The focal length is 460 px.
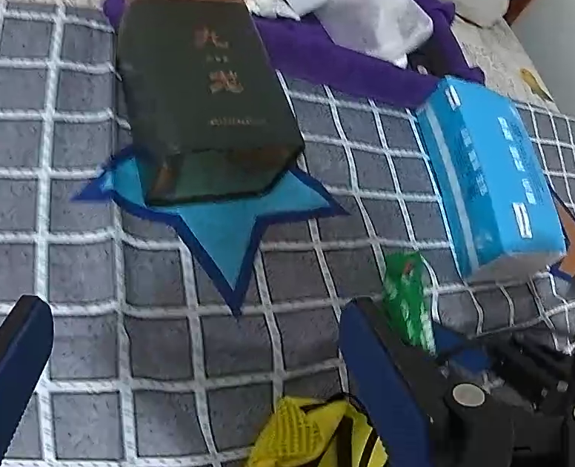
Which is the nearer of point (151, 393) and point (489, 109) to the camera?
point (151, 393)

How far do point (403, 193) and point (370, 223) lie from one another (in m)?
0.052

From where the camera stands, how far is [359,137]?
34.8 cm

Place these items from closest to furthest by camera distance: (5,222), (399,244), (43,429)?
(43,429)
(5,222)
(399,244)

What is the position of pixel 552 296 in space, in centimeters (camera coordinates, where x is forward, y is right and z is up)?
(36.8, 24.7, -6.3)

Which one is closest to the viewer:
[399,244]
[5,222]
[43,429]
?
[43,429]

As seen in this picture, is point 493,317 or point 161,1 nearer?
point 161,1

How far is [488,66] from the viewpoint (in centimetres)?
52.3

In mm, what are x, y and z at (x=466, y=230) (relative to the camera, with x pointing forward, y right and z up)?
(331, 138, 0)

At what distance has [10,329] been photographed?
85 mm

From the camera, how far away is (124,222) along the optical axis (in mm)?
232

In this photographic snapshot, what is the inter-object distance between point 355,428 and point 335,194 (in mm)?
153

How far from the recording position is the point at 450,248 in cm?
34.5

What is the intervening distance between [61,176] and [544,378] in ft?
0.981

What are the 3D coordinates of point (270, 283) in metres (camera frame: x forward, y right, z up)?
(0.260, -0.010, -0.029)

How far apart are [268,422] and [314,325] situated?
2.37 inches

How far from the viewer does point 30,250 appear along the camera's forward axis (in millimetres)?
204

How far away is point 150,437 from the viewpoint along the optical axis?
0.623 ft

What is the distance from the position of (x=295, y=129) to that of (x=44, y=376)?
6.95 inches

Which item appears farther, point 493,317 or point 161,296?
point 493,317

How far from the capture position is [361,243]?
0.987 ft

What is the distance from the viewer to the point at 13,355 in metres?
0.080

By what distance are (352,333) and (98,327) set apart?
139 mm
